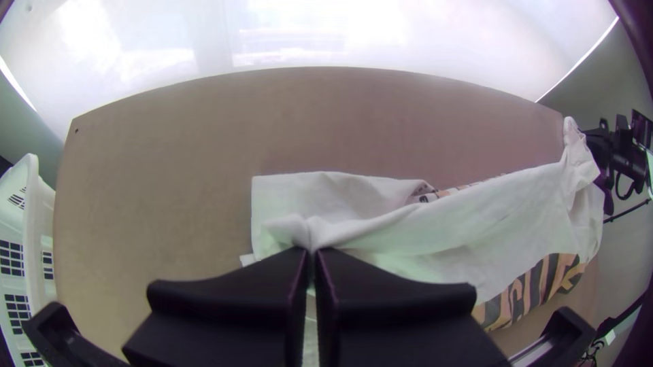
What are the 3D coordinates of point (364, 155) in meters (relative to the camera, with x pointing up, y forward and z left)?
(0.030, 0.216, -0.052)

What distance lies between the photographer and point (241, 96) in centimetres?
22.1

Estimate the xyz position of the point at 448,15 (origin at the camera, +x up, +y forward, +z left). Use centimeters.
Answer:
(40.8, 36.5, -32.6)

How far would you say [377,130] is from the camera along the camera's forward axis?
0.228m

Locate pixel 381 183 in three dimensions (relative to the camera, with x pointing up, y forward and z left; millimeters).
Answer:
(4, 186, -58)

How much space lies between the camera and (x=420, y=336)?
0.117 ft

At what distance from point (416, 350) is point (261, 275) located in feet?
0.150

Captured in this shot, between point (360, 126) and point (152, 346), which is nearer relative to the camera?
point (152, 346)

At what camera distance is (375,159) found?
216 mm

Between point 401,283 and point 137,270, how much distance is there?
0.209m

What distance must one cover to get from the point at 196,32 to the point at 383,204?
45.7cm

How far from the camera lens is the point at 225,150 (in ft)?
0.658

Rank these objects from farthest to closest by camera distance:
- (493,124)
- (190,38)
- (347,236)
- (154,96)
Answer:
1. (190,38)
2. (493,124)
3. (154,96)
4. (347,236)

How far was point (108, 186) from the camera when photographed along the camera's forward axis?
0.569ft

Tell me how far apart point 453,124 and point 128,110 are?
0.396 meters

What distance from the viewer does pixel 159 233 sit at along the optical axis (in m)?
0.170

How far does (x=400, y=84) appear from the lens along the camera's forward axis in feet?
0.843

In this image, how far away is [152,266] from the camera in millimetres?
159

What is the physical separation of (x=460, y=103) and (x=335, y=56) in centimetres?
30.7

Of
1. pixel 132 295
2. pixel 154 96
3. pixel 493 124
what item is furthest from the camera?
pixel 493 124

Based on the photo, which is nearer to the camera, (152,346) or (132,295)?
(152,346)

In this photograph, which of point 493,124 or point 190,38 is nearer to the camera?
point 493,124

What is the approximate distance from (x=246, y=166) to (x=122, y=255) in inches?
5.79
